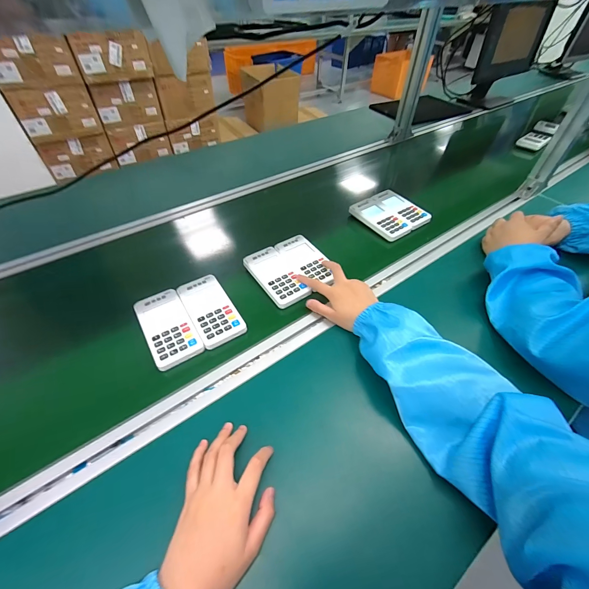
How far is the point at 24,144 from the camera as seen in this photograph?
4.694ft

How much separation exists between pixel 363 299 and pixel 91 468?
0.421m

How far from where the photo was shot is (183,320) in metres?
0.463

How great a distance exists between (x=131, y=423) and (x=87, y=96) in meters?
1.508

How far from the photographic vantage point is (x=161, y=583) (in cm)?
25.0

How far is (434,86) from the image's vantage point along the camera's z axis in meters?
1.269

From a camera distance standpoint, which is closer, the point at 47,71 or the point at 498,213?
the point at 498,213

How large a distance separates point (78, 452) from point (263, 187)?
670 mm

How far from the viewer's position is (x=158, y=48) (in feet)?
4.176

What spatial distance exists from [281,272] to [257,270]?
45 millimetres

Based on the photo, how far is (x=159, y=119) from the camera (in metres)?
1.473

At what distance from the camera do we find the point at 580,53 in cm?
141.1

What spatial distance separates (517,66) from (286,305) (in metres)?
1.462

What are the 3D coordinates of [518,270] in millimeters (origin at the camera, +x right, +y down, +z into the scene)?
(353, -38, 458)

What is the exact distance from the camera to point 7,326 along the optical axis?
3.753 ft

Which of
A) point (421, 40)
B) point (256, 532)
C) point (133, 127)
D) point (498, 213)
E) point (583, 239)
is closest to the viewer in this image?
point (256, 532)

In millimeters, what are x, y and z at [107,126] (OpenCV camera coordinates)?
(-881, -790, 1368)

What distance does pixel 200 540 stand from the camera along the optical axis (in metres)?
0.272

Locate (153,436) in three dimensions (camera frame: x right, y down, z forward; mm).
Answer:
(-181, 182, 373)

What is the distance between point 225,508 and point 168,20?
1.514 ft

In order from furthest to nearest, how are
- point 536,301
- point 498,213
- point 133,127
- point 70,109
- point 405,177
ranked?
point 133,127, point 70,109, point 405,177, point 498,213, point 536,301

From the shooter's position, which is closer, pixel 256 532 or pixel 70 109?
pixel 256 532
